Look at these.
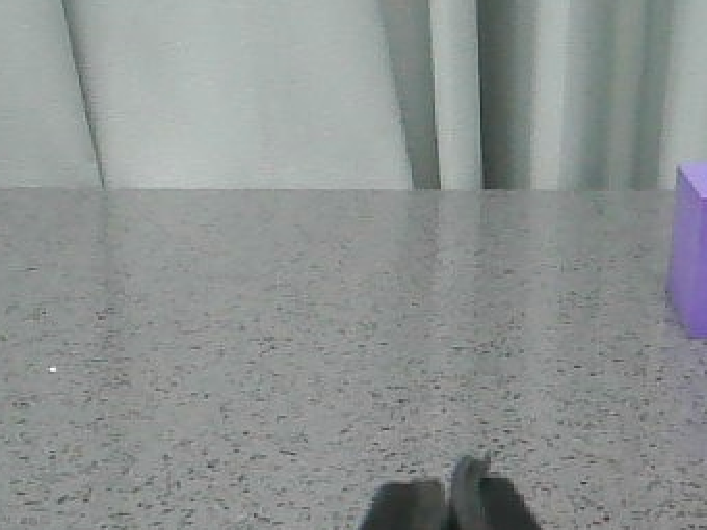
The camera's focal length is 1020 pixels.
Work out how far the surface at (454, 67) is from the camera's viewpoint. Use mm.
631 mm

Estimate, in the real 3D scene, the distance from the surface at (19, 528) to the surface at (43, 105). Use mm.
405 mm

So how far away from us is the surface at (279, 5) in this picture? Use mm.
628 mm

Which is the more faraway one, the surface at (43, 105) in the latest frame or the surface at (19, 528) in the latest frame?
the surface at (43, 105) in the latest frame

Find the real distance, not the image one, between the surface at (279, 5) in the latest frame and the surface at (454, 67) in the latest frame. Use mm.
111 mm

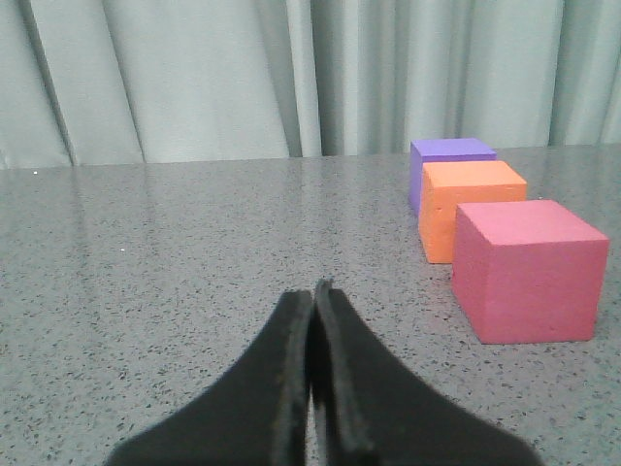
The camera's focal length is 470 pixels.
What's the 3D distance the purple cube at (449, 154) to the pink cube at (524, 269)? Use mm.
177 mm

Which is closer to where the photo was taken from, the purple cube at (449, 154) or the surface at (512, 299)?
the surface at (512, 299)

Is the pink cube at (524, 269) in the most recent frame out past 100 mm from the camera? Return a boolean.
true

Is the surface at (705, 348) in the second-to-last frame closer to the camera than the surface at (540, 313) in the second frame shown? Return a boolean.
false

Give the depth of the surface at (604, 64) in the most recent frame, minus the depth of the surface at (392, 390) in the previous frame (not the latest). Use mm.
240 mm

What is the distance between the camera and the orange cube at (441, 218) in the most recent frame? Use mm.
331 mm

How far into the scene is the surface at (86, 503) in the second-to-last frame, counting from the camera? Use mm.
305 mm

